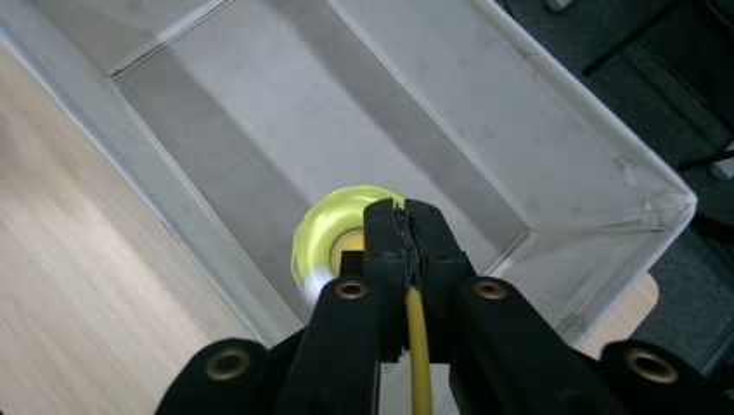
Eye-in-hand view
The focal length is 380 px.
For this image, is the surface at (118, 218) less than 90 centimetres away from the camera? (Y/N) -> Y.
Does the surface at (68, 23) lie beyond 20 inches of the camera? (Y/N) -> N.
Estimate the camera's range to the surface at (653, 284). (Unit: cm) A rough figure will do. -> 45 centimetres.
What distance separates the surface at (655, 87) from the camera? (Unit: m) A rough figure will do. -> 1.25 metres.
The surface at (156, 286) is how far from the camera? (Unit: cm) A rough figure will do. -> 40 centimetres.
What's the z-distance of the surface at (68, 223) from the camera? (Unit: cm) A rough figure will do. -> 40 centimetres.
